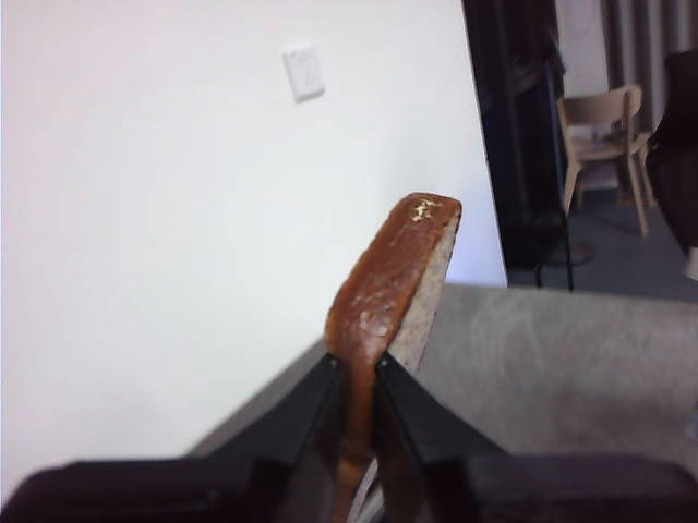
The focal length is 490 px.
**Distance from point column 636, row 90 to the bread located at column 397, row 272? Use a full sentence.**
The segment joining the bread located at column 397, row 272 and point column 636, row 90 has a length of 285.8 cm.

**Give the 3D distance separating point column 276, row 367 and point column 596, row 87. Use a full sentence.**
A straight line from point column 276, row 367 to point column 596, row 87 would be 281.3 cm long.

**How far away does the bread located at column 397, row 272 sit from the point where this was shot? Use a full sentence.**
The camera sees the bread located at column 397, row 272 at a depth of 12.7 cm.

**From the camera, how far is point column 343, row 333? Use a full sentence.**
From the viewpoint of this photo, point column 343, row 333 is 11.7 cm away.

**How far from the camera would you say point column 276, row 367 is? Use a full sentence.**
Along the camera's viewing axis, point column 276, row 367 is 94.8 cm out.

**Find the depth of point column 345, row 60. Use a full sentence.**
Seen from the camera, point column 345, row 60 lies at a depth of 104.1 cm.

